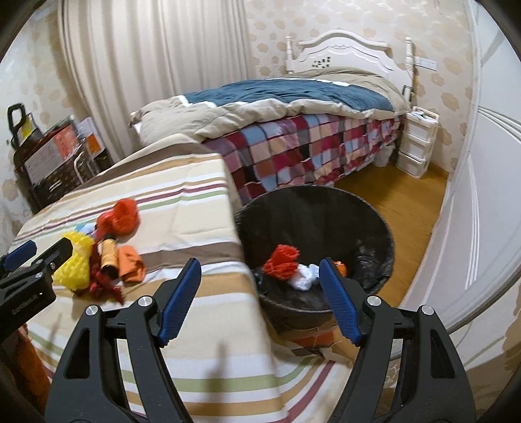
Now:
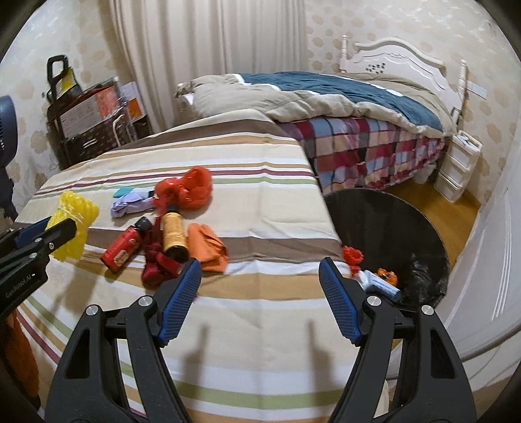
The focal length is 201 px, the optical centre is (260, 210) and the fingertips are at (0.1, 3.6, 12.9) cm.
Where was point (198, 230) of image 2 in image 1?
[123, 250]
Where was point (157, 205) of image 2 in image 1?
[100, 235]
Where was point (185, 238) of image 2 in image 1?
[116, 258]
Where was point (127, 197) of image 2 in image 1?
[80, 232]
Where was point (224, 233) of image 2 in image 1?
[144, 250]
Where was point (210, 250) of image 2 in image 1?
[129, 265]
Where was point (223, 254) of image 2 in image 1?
[140, 267]
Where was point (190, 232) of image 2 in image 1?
[119, 253]
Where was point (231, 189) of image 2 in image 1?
[155, 212]
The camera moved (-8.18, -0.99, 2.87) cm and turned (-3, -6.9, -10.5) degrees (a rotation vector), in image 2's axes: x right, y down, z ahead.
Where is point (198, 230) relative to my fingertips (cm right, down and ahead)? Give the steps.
In image 1: (123, 250)
Lens distortion: too large to triangulate
Depth: about 18.1 cm
Right of the camera: about -5.8 cm
Down from the camera: about 1.9 cm
From the fingertips = (right, down, depth) - fingertips = (-5.8, 1.9, 18.1) - (0.1, 3.6, 12.9) = (-5.9, -1.7, 5.2) cm
Between the fingers? no
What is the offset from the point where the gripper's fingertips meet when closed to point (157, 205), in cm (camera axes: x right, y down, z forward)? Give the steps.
In image 1: (100, 235)
Lens distortion: too large to triangulate
Depth: about 22.1 cm
Right of the camera: about -12.5 cm
Down from the camera: about -0.6 cm
From the fingertips = (right, down, depth) - fingertips = (-12.5, -0.6, 22.1) - (0.1, 3.6, 12.9) = (-12.6, -4.2, 9.2) cm
Between the fingers? no
